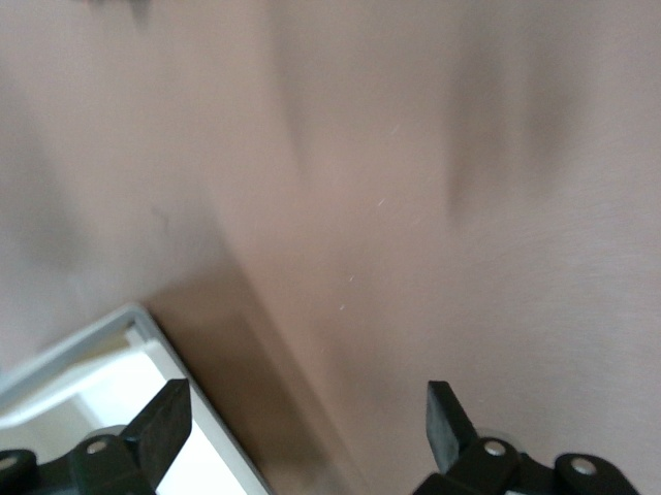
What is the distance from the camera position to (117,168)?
33.4cm

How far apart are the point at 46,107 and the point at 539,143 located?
38.8cm

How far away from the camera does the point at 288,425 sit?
36.7cm

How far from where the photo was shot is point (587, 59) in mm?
167

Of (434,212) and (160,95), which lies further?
(160,95)

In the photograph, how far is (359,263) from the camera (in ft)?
0.85

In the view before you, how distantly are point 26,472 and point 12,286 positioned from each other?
55.5 cm

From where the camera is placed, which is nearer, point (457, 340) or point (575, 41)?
point (575, 41)

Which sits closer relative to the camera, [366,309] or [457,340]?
[457,340]

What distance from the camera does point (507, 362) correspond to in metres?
0.24

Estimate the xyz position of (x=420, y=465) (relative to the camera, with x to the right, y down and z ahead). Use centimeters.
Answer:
(6.7, 16.6, 30.8)

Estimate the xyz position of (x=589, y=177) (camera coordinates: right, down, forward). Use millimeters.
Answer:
(118, -34, 183)

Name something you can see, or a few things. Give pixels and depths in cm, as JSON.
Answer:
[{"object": "drawer", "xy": [124, 351], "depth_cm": 36.8}]

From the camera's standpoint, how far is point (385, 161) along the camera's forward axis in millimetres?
225

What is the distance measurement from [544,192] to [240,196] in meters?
0.19

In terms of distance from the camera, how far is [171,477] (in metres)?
0.42

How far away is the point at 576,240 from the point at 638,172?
39mm

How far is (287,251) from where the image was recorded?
284 millimetres
